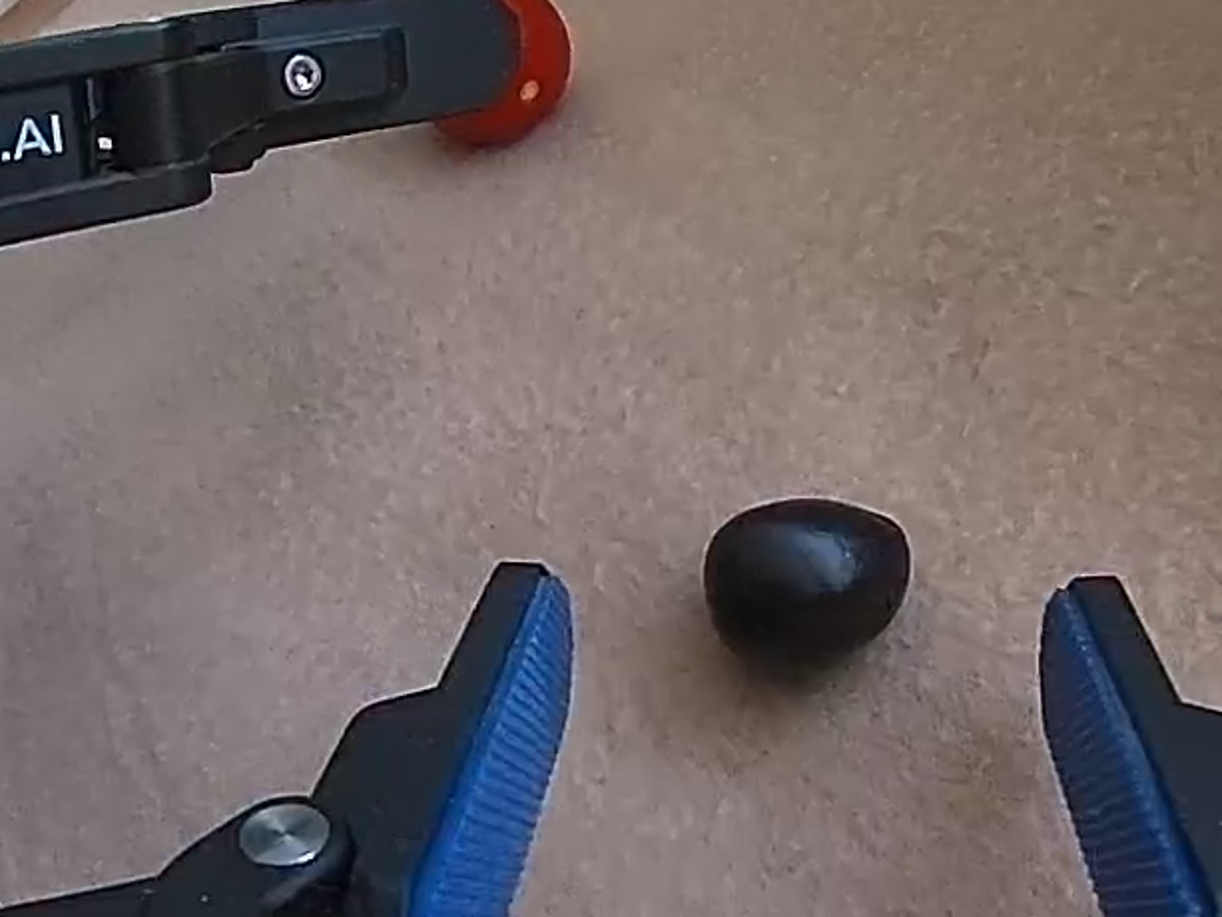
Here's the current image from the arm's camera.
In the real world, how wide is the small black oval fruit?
2.3 cm
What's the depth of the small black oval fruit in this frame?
13.1 cm
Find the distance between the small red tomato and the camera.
20.8 cm
